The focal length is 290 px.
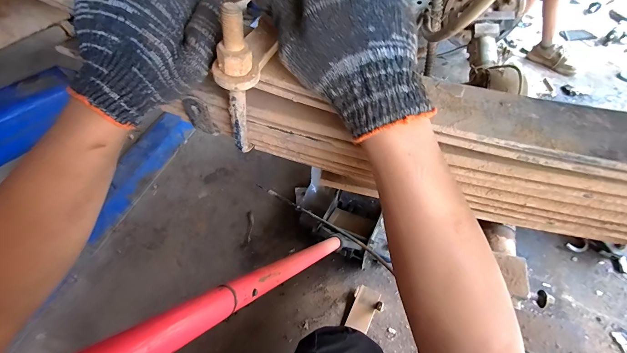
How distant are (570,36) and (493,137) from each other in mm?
2333

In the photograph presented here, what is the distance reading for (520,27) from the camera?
195.6cm

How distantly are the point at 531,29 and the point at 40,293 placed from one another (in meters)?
2.63

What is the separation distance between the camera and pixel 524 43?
1.82 meters

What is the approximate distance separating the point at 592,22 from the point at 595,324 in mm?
2152

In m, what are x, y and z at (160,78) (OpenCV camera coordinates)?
(-0.120, -0.077, 0.225)

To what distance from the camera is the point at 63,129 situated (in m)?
0.23

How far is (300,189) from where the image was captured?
1128 mm

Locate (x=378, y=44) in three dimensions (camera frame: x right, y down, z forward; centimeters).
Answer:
(4.2, -8.5, 18.4)

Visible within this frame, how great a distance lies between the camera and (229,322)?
2.741 feet

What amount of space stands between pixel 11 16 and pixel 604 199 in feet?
1.88

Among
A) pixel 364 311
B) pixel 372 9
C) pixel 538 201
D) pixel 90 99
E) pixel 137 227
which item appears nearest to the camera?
pixel 372 9

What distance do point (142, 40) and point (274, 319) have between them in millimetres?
821

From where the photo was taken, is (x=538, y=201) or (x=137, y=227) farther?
(x=137, y=227)

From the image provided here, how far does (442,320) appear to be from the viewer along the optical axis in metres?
0.19

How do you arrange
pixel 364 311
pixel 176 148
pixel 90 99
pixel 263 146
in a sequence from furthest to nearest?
pixel 176 148 → pixel 364 311 → pixel 263 146 → pixel 90 99

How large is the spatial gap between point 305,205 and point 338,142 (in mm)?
813

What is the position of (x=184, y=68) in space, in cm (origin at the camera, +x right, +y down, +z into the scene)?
(-10.0, -8.4, 22.3)

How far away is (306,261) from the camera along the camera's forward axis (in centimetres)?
54.0

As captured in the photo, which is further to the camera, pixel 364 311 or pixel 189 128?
pixel 189 128

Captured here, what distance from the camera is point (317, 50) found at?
0.19m

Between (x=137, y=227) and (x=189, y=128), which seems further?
(x=189, y=128)

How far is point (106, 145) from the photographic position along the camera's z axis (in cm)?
23.4
